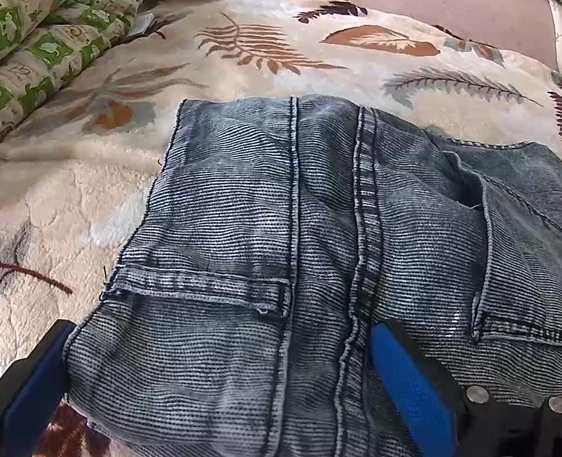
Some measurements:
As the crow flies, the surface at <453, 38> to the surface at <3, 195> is 60.4 centimeters.
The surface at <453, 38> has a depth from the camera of 43.4 centimeters.
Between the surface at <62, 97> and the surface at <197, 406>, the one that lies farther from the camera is the surface at <62, 97>.
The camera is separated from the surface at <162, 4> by 39.6 centimeters.
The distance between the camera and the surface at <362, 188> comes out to 13.1 centimeters.
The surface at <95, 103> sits 23.3 centimeters from the camera.
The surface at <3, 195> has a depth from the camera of 15.6 centimeters.
